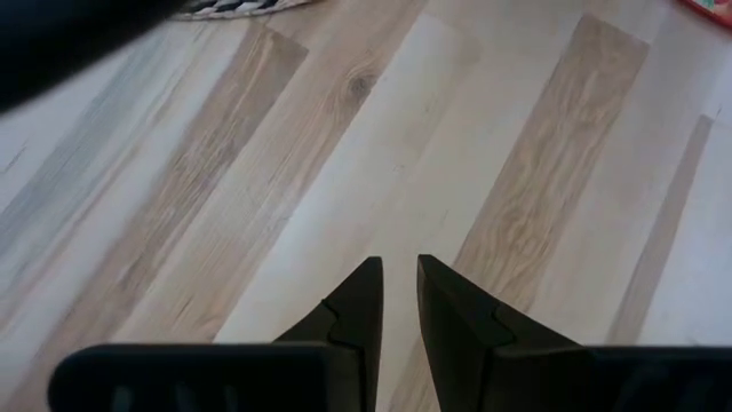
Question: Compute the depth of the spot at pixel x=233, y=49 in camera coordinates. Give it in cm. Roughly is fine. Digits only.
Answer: 21

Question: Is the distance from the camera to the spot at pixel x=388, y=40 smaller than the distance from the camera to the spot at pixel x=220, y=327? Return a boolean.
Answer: false

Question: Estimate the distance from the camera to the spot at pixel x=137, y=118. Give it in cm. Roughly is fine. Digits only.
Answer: 20

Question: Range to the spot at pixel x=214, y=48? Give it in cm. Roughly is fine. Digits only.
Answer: 21

